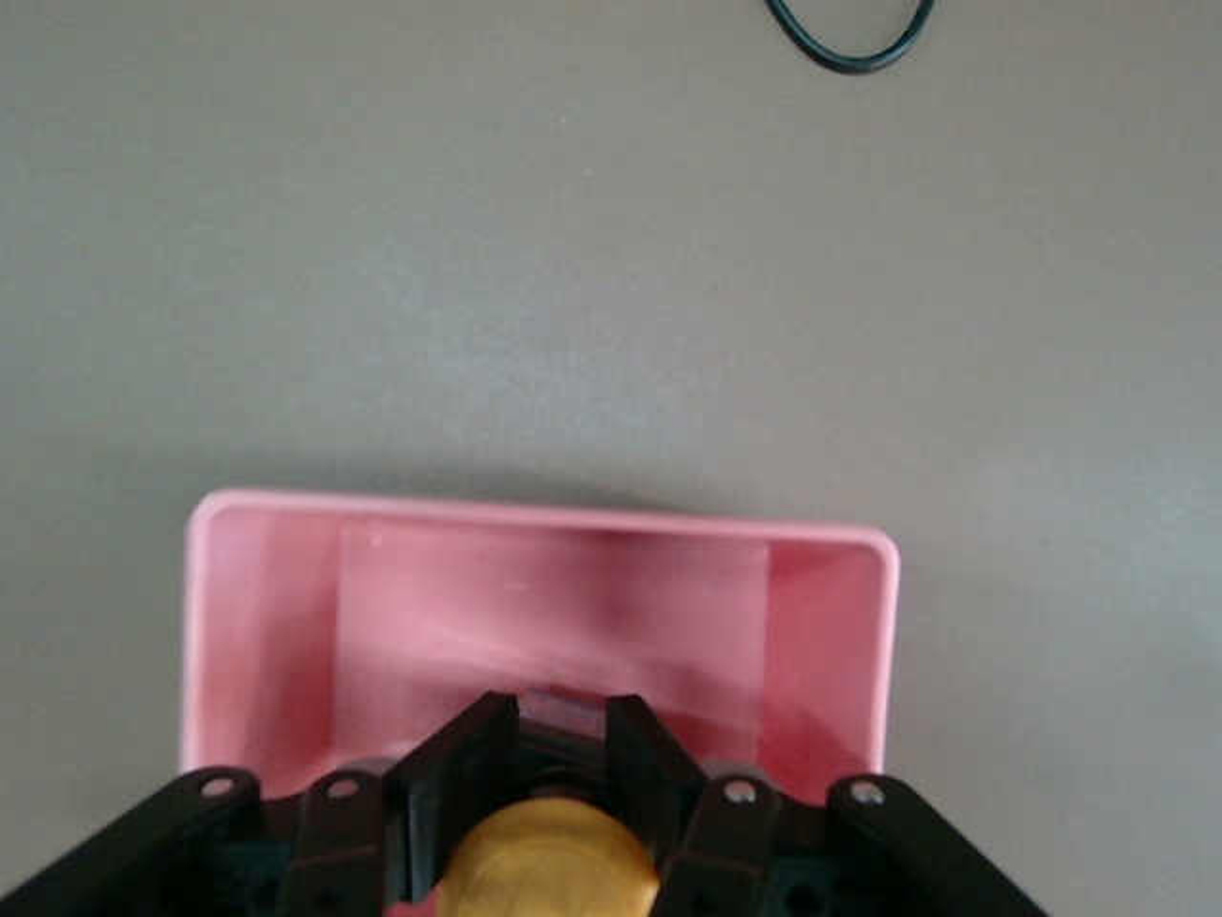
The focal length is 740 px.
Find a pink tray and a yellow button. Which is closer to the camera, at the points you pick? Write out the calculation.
Pink tray: at (350, 619), depth ≈ 21.6 cm
Yellow button: at (545, 858), depth ≈ 11.7 cm
Depths: 11.7 < 21.6
Closer: yellow button
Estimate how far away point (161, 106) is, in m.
0.210
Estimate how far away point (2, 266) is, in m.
0.209
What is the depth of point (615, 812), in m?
0.133
